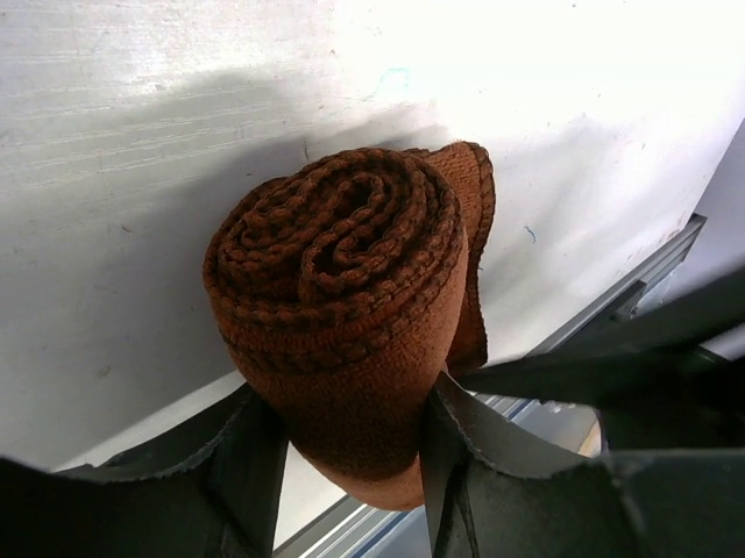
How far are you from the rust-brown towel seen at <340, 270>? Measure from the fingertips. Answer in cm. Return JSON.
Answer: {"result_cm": 6.2}
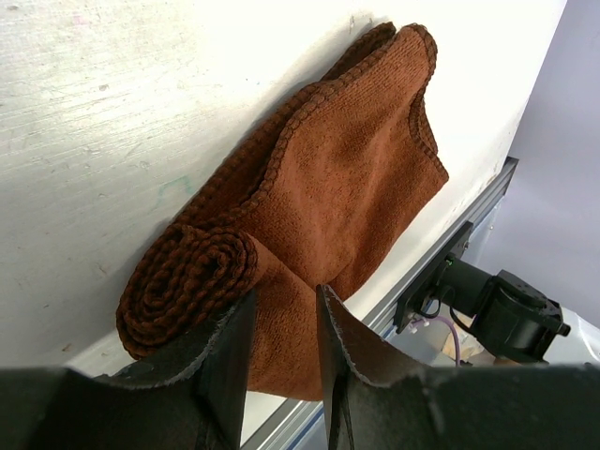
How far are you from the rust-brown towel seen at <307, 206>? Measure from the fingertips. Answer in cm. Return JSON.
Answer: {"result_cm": 4.0}
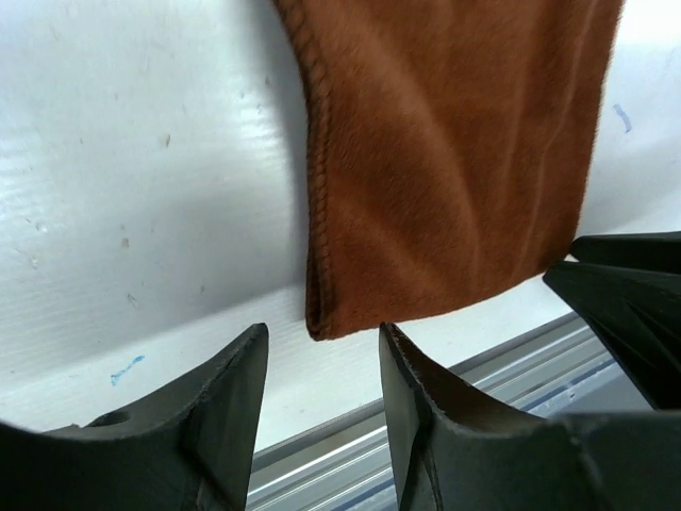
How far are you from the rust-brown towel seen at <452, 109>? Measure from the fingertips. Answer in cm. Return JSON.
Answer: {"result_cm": 9.7}
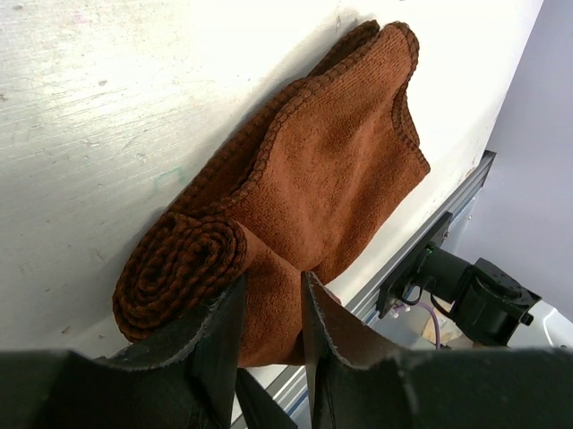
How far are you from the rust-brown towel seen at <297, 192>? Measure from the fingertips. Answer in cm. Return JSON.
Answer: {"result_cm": 4.5}
